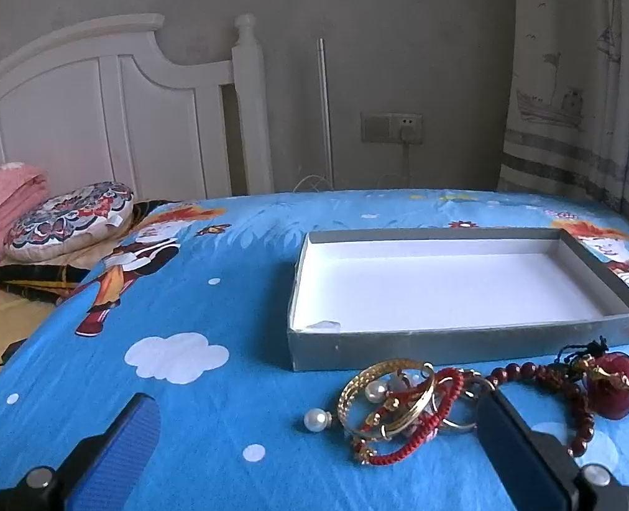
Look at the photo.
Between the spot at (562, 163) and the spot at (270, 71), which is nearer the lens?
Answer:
the spot at (562, 163)
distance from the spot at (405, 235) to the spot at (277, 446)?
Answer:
about 259 mm
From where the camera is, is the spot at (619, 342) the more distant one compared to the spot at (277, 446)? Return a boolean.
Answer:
true
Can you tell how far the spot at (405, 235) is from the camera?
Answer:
about 390 mm
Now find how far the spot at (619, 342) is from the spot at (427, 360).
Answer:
about 172 mm
